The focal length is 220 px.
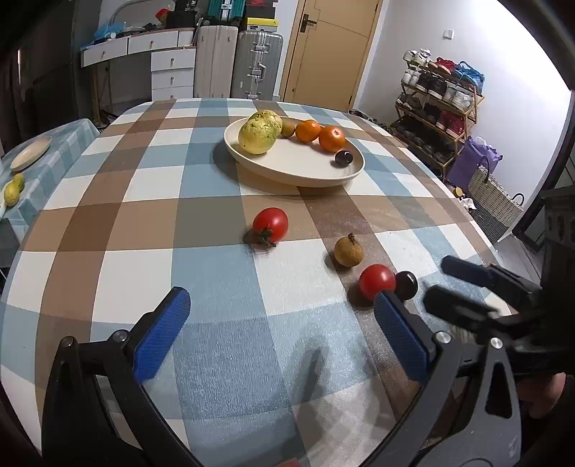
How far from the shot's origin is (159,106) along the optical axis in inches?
16.31

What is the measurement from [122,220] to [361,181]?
30.2 centimetres

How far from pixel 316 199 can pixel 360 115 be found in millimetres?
2409

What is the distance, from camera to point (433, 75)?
107.8 cm

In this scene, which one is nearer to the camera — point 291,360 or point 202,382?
point 202,382

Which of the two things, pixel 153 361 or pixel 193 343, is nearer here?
pixel 153 361

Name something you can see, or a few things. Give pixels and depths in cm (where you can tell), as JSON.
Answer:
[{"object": "woven basket", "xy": [496, 201]}, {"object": "small plate", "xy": [31, 153]}, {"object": "shoe rack", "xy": [438, 108], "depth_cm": 121.2}, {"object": "dark plum", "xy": [406, 284], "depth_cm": 15.8}, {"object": "cream plate", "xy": [288, 176], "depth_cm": 22.4}, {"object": "stemmed tomato", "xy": [270, 225], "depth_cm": 17.3}]

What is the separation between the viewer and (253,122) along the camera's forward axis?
0.26 meters

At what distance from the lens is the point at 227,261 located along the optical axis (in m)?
0.17

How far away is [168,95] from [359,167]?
174.9cm

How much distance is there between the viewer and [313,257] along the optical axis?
0.19 m

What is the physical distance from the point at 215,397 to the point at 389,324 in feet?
0.35

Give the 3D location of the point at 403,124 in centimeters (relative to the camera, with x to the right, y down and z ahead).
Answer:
(106.9, -88.1, 158.0)

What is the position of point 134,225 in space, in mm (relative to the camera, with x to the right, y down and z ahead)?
(-136, 1, 173)

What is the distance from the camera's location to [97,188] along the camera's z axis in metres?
0.20

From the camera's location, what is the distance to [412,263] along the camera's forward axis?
0.20 metres

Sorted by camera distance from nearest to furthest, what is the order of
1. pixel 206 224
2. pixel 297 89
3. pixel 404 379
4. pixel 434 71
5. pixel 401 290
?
pixel 404 379
pixel 401 290
pixel 206 224
pixel 434 71
pixel 297 89

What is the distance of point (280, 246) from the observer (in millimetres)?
189
